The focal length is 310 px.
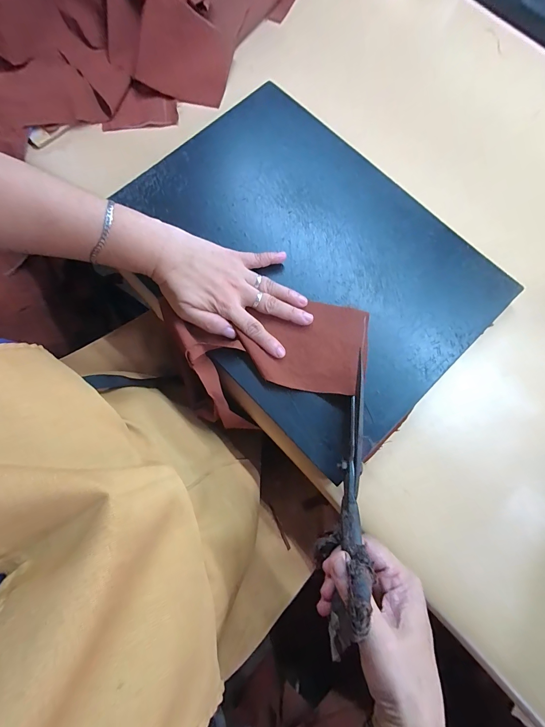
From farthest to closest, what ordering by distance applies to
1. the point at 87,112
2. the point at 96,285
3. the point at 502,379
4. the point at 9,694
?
the point at 96,285, the point at 87,112, the point at 502,379, the point at 9,694

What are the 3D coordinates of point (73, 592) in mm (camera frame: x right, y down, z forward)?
(-74, 86, 117)

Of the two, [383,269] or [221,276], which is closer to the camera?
[221,276]

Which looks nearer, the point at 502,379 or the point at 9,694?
the point at 9,694

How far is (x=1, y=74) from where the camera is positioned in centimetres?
39.7

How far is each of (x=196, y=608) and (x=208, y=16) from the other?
25.15 inches

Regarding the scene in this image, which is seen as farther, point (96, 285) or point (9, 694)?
point (96, 285)

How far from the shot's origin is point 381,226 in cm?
36.0

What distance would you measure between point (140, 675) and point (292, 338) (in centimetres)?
26.7

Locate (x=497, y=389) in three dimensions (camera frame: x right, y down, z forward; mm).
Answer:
(248, 29, 342)

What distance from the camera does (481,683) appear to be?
1.484 feet

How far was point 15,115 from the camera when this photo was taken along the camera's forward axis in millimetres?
386

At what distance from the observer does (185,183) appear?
372 mm

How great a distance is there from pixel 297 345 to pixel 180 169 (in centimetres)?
26.0

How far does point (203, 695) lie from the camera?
0.173 meters

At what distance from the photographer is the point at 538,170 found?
0.397 metres

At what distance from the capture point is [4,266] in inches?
19.54

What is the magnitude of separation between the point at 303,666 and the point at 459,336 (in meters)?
0.633

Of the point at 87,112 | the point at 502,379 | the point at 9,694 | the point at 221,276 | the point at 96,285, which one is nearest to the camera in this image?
the point at 9,694

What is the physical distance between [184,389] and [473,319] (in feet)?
1.125

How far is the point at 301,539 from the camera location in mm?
397

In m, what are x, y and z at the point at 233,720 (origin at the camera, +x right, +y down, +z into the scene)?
(-0.112, 1.031, 0.899)

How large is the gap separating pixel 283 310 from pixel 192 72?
0.341 meters
